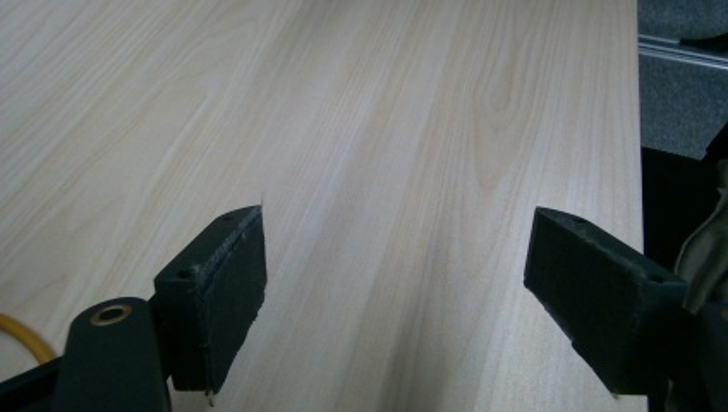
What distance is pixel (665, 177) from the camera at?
Pixel (665, 177) appears at a camera distance of 32.6 cm.
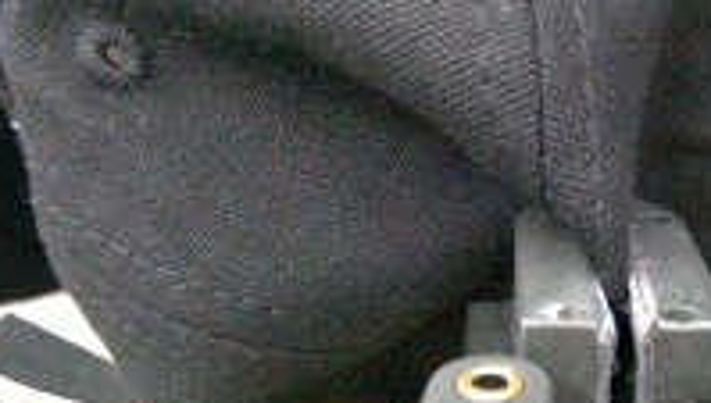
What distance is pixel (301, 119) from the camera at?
Pixel (301, 119) appears at a camera distance of 10.5 cm.
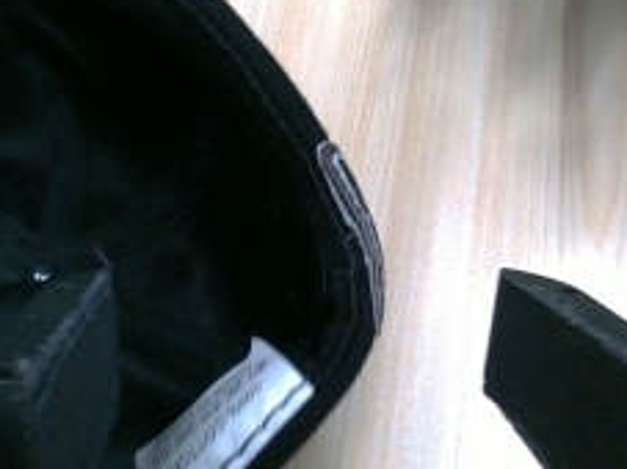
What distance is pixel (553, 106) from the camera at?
Pixel (553, 106) appears at a camera distance of 22.8 cm.
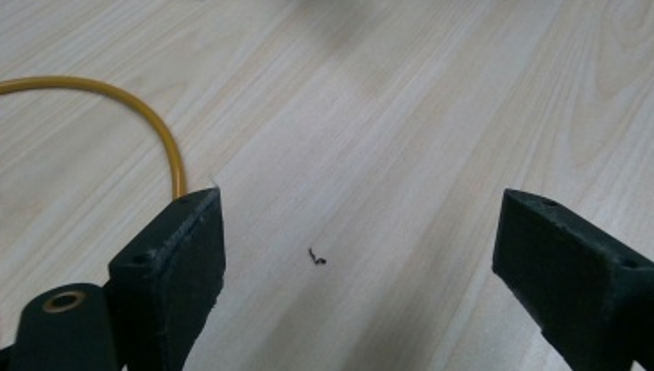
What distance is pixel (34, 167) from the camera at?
Pixel (34, 167) appears at a camera distance of 16.7 cm.
